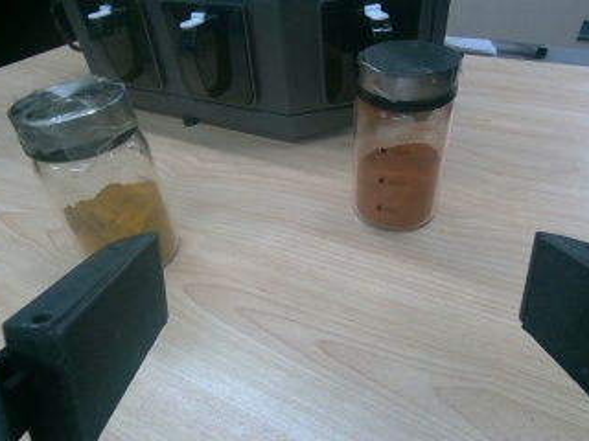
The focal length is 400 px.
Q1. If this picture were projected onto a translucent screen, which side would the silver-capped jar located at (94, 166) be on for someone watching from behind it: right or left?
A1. right

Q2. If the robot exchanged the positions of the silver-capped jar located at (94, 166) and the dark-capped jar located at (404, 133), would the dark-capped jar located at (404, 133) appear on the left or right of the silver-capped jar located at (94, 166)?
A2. left

